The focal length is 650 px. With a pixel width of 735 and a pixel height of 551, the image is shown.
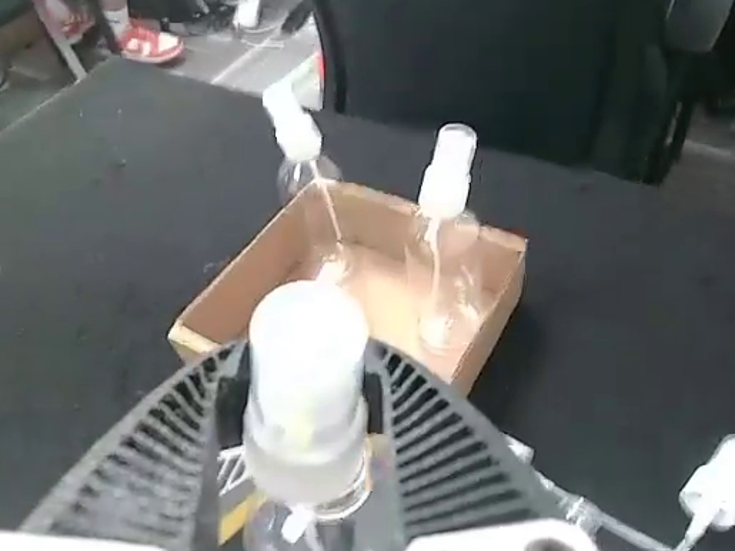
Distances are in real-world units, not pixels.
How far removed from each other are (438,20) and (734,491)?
49.5cm

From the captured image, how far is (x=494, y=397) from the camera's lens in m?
0.360

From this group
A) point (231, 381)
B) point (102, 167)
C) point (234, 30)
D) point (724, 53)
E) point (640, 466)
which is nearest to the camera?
point (231, 381)

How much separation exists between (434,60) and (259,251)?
14.99 inches

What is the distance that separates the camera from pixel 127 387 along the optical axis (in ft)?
1.286

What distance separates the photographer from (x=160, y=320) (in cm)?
42.2

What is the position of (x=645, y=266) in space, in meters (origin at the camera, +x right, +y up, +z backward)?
(0.168, 0.006, -0.402)

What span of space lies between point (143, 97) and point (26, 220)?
0.551 feet

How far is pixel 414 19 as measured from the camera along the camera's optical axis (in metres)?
0.649

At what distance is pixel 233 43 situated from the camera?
6.785ft

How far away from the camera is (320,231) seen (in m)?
0.422

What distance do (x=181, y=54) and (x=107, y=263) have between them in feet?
5.942

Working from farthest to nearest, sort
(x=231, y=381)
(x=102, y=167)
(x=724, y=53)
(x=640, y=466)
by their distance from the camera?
(x=724, y=53) → (x=102, y=167) → (x=640, y=466) → (x=231, y=381)

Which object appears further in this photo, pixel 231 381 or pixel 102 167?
pixel 102 167

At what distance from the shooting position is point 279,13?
2138 millimetres

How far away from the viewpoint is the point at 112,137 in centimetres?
56.8

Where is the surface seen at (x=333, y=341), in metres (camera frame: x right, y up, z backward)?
(-0.006, -0.012, -0.114)

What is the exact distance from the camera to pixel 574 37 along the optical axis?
23.91 inches

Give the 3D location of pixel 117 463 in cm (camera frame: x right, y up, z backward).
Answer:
(-3.5, -2.6, -9.1)

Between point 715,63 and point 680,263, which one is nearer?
point 680,263

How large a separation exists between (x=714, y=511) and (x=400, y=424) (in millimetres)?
263

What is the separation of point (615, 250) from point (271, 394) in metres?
0.343

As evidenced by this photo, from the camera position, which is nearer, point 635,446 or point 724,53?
point 635,446
